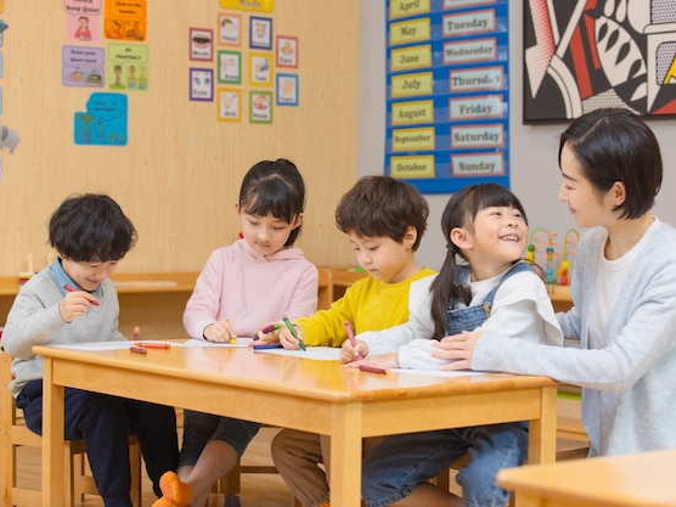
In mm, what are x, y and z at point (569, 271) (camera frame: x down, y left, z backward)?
(72, -916, -4542)

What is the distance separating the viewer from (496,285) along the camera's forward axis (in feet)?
7.91

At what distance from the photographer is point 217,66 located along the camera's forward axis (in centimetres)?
530

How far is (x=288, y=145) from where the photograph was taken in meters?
5.52

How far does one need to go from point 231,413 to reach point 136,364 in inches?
12.9

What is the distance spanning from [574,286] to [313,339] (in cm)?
68

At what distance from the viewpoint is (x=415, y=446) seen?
2368mm

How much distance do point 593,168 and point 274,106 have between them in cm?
340

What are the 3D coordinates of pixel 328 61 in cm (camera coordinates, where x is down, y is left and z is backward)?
(-94, 4, -563)

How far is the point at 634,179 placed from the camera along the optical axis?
2.19 meters

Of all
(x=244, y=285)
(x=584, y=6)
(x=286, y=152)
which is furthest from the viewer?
(x=286, y=152)

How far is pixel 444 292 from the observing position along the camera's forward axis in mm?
2456

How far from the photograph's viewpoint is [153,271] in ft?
16.8

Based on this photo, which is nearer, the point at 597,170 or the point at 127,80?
the point at 597,170

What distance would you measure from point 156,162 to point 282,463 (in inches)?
102

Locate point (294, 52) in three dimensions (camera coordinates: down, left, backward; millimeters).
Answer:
(-965, 208, -5529)

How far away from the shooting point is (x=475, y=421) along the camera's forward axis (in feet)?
6.81

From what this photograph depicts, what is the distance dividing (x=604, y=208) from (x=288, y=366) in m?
0.70

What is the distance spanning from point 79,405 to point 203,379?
0.78m

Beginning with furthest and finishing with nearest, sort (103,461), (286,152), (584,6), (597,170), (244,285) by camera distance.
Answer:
(286,152)
(584,6)
(244,285)
(103,461)
(597,170)

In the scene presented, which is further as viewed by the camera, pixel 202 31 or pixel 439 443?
pixel 202 31

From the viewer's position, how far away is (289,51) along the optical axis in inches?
217

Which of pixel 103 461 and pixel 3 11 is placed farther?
pixel 3 11
